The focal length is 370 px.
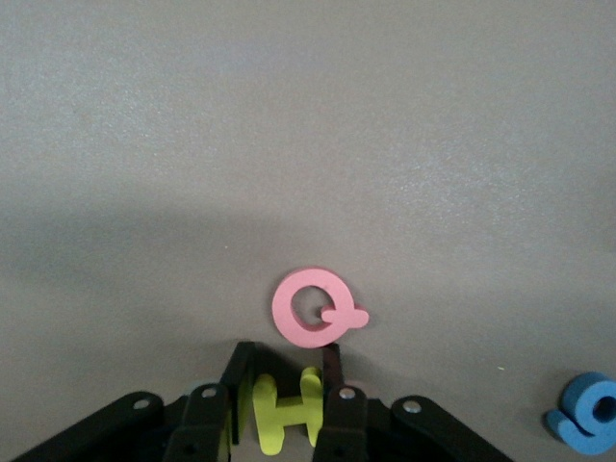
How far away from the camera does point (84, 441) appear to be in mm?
93

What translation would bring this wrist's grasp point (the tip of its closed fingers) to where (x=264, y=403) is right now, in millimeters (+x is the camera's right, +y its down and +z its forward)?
(-8, 4, -18)

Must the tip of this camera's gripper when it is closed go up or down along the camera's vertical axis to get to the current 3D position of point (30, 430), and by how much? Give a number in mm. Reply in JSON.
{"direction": "down", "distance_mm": 20}

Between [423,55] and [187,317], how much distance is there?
14.3 cm

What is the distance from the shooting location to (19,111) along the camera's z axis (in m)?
0.150

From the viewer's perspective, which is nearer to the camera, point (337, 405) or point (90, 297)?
point (337, 405)

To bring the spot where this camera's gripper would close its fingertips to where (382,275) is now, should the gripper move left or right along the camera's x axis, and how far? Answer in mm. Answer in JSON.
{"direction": "right", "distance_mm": 40}

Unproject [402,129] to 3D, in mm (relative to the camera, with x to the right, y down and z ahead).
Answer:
(37, -42, 149)

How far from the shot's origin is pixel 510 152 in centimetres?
14.9

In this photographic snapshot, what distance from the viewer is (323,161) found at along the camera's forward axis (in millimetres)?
150

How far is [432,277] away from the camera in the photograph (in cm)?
15.2

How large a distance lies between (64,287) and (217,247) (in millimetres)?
66

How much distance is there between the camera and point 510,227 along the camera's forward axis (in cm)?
15.1

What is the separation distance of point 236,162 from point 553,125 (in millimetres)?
129

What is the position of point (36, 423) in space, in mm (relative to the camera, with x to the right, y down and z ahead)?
(-116, 80, 156)

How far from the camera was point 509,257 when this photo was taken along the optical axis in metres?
0.152

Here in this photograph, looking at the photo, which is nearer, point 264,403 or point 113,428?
point 113,428

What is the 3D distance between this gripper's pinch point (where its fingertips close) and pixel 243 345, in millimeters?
26

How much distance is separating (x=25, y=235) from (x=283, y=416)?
0.129 m

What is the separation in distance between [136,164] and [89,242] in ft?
0.124

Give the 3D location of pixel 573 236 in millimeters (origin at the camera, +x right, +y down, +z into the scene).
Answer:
(107, 0, 151)

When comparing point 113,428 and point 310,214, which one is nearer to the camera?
point 113,428

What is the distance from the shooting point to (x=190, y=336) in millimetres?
154

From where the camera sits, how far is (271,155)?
15.0cm

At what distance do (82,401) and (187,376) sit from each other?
0.046m
